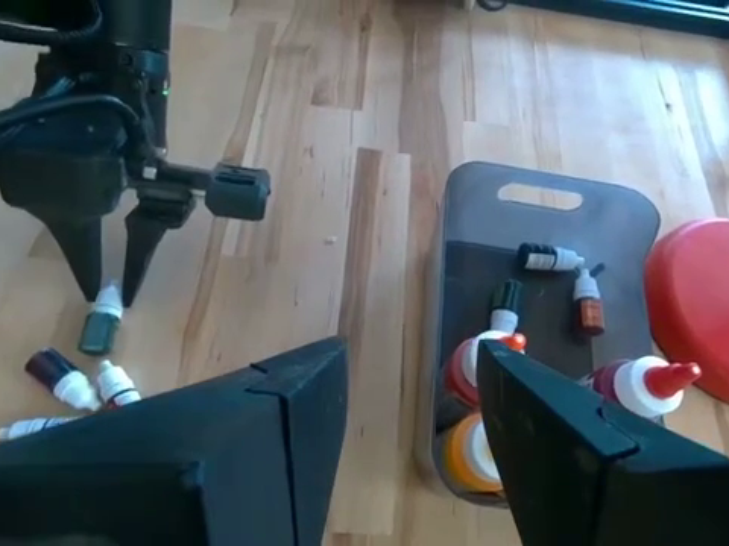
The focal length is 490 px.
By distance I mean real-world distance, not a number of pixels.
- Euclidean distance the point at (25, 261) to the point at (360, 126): 0.265 metres
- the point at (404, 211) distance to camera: 0.381 metres
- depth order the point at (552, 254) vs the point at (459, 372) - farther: the point at (552, 254)
